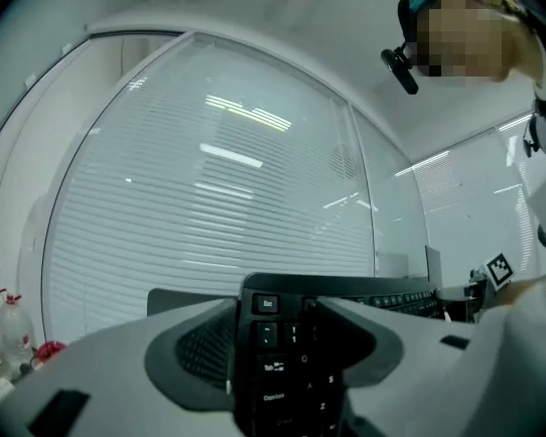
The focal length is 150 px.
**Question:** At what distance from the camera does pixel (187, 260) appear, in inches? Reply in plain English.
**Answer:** That's 14.0 inches.

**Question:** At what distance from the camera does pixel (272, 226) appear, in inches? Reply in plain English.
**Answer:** That's 19.1 inches.

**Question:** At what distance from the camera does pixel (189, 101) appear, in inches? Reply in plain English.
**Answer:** That's 18.4 inches.

